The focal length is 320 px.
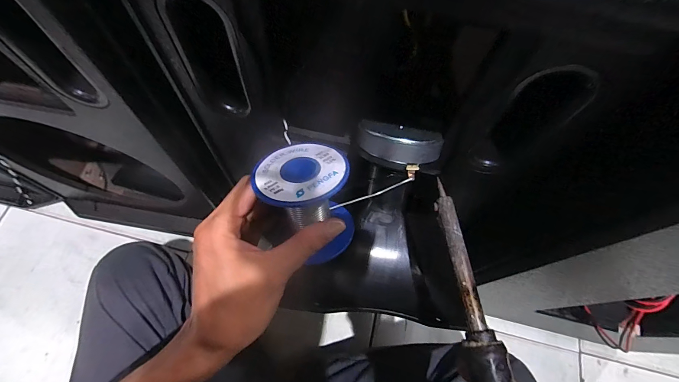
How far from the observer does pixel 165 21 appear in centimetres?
23.7

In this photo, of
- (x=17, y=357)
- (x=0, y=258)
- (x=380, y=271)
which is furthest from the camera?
(x=0, y=258)

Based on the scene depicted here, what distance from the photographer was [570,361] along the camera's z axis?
2.004ft

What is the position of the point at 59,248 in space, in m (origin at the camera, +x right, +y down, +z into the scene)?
(-0.554, 0.114, 0.638)

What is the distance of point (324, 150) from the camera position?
0.227m

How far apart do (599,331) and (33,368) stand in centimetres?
90.7

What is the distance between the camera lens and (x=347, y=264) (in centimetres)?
31.2

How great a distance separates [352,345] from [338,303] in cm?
36.6

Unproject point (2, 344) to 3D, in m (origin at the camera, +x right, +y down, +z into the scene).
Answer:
(-0.595, 0.271, 0.569)

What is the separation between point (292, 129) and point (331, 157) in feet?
0.441

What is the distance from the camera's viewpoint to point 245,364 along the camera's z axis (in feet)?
1.563

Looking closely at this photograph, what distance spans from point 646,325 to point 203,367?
0.577 meters

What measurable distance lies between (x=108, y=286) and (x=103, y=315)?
0.111 ft

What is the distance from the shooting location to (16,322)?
585mm

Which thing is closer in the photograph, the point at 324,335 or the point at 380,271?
the point at 380,271

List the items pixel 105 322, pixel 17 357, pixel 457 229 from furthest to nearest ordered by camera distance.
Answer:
pixel 17 357
pixel 105 322
pixel 457 229

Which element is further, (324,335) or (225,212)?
(324,335)

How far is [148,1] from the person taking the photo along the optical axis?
0.728ft

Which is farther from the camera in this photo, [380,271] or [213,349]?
[380,271]

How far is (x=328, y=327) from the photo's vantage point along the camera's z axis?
0.621 metres

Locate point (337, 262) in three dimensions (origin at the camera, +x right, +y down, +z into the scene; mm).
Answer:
(-2, 69, 310)

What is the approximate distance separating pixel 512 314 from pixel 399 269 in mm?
314

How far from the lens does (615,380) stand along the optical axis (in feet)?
1.978
